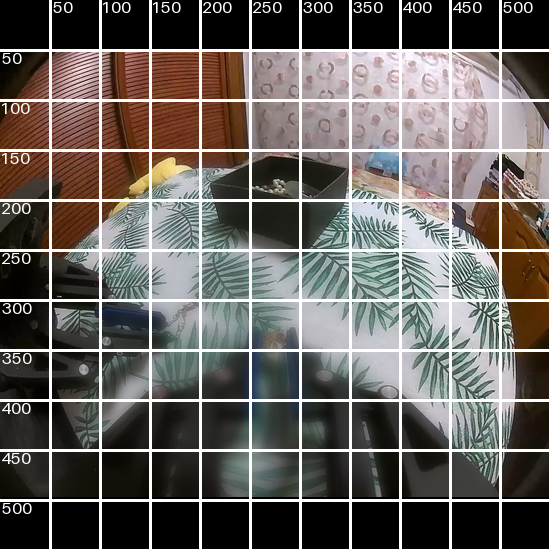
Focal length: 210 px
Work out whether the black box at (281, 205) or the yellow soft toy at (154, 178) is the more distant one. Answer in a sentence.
The yellow soft toy lies farther out.
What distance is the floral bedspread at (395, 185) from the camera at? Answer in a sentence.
It's 41.3 in away.
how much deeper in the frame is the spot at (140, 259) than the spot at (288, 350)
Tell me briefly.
By about 4.8 in.
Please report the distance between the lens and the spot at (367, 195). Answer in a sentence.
Its depth is about 12.0 in.
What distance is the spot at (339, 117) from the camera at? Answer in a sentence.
That's 57.0 in.
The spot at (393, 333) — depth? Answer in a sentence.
It's about 5.7 in away.
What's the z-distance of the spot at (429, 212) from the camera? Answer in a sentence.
I'd estimate 34.3 in.
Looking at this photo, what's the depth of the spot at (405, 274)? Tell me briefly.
About 7.3 in from the camera.
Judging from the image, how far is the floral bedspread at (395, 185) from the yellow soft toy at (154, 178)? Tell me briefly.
approx 50.3 in
